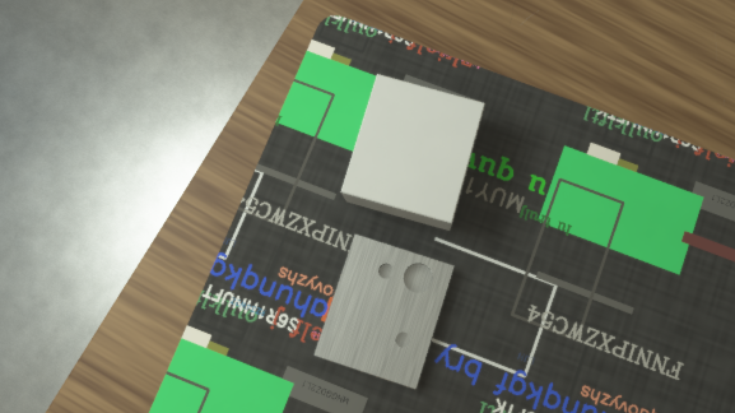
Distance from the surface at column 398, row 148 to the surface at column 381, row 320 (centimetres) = 13 centimetres
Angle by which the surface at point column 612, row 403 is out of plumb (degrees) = 90 deg
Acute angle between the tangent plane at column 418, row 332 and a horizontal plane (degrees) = 0 deg
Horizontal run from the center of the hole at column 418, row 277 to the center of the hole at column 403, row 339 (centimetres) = 5 centimetres
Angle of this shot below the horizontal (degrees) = 81 deg
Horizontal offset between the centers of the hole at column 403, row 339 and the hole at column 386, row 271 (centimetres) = 5 centimetres
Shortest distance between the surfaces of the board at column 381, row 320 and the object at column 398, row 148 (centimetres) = 2 centimetres
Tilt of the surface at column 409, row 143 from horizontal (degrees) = 0 deg
